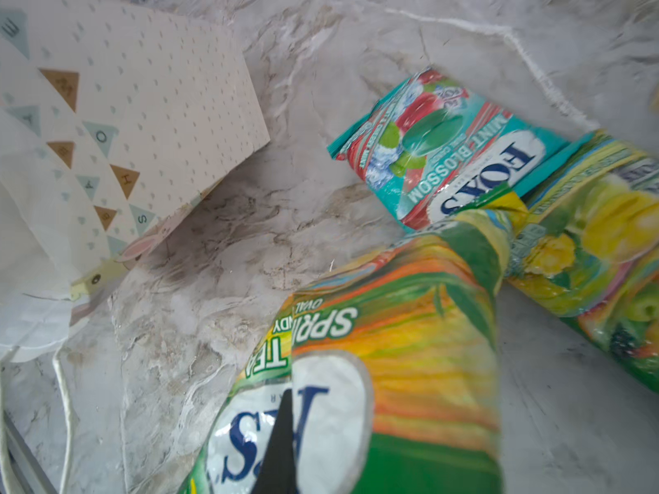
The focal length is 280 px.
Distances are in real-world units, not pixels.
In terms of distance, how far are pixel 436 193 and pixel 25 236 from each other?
1.230 ft

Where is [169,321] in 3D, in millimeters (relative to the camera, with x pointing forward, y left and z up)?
(286, 177, -76)

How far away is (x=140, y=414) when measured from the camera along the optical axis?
0.850 ft

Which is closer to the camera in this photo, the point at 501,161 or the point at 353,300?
the point at 353,300

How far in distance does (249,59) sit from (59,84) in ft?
1.131

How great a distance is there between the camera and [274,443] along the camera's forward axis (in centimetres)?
6.8

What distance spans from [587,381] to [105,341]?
440 mm

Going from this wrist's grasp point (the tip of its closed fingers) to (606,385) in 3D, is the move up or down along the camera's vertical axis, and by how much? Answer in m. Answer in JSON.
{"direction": "down", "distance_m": 0.032}

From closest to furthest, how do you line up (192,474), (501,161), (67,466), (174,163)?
(192,474)
(174,163)
(501,161)
(67,466)

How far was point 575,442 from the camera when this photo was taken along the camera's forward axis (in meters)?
0.190

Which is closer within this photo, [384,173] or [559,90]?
[384,173]

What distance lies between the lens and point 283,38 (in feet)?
1.287

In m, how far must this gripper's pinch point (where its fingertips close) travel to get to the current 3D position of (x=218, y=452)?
0.035

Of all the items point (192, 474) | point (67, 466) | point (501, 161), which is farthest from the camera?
point (67, 466)

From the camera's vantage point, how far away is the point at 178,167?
180 millimetres

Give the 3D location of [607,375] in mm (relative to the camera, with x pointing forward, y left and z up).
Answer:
(198, -175, -77)

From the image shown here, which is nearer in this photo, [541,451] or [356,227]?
[541,451]

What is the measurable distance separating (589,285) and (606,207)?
0.163 feet

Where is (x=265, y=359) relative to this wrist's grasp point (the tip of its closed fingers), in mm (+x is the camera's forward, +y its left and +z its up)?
(16, 14, 8)

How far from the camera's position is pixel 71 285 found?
0.115 m

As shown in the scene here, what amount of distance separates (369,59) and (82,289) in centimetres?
35.7

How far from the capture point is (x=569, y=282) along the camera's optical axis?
0.631 feet

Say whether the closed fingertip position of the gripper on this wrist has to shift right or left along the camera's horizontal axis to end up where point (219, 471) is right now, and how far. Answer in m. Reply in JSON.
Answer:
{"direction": "left", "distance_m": 0.027}

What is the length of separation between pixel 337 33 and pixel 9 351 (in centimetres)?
44.7

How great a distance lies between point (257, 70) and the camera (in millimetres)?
385

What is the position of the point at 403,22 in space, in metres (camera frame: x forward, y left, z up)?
(0.344, -0.087, 0.254)

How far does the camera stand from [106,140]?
0.130m
